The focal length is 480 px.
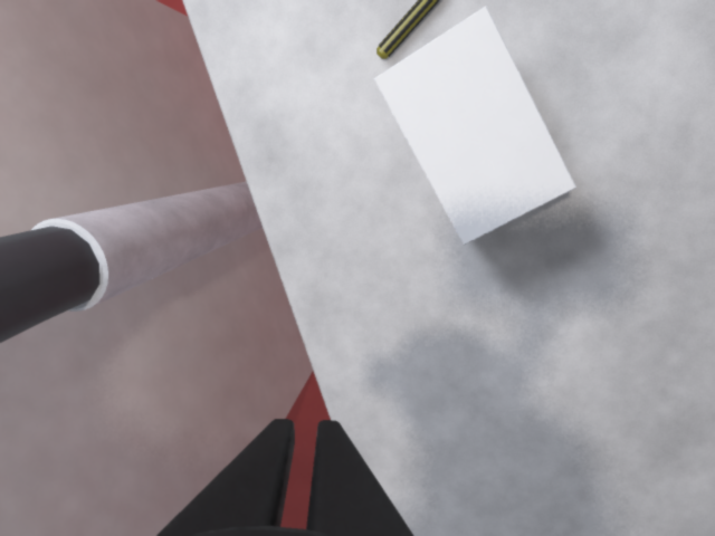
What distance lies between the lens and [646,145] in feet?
1.165

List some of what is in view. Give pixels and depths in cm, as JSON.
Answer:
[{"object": "box", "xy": [475, 127], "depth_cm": 30.3}]

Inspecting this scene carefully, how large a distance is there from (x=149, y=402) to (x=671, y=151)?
2.249 ft

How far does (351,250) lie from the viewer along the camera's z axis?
41.4 centimetres

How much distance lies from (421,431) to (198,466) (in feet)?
1.517

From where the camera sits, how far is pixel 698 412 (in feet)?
1.306

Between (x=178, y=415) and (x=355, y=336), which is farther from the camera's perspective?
(x=178, y=415)

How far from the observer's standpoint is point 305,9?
0.372 meters

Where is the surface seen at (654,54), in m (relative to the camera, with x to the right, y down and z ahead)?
(0.211, -0.152, 0.340)

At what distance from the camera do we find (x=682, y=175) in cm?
35.6

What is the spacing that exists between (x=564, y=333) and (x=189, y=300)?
644mm

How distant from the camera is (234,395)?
89.8cm

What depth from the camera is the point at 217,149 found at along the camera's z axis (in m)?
1.094

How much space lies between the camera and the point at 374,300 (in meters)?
0.422

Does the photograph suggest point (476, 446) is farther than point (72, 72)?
No

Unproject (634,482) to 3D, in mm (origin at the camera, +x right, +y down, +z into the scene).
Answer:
(245, 191, 423)

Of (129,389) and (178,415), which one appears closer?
(129,389)

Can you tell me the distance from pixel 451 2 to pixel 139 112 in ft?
2.203
